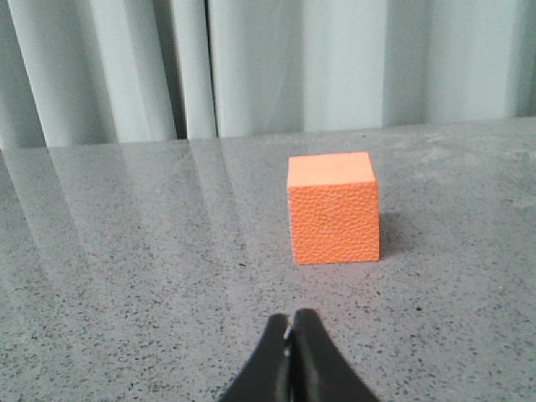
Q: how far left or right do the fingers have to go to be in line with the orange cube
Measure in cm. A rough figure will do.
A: 2cm to the right.
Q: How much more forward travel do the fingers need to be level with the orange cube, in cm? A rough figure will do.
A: 19cm.
